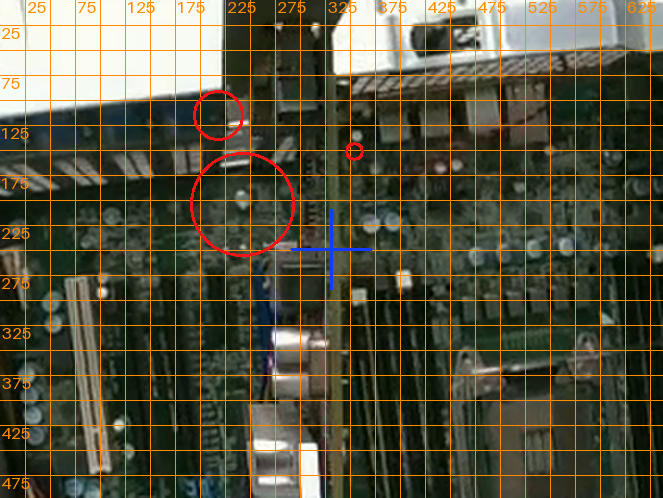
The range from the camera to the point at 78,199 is 15.4 in.
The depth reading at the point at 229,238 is 15.8 in.
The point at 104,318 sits 15.3 in from the camera.
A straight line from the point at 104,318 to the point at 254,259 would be 2.8 in long.
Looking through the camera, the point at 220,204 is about 15.8 in away.
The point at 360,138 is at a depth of 15.9 in.
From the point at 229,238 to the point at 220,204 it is 0.6 in.
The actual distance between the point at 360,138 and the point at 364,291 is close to 2.7 in.
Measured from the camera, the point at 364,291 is 15.4 in away.
